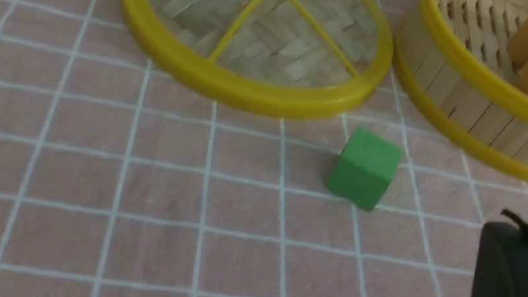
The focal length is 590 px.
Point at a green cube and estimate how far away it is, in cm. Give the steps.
Location: (359, 180)
Opposite edges: (349, 198), (382, 138)
Size in the image = √((382 - 349)² + (198 - 138)²) = 68 px
Physical size ≈ 4.5 cm
Depth = focal length × physical size / size in the image = 590 × 4.5 / 68 = 39.0 cm
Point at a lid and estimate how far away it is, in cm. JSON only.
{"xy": [257, 23], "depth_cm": 43.6}
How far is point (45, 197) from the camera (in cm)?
32.1
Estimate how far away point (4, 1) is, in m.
0.412
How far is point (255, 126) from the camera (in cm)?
40.7
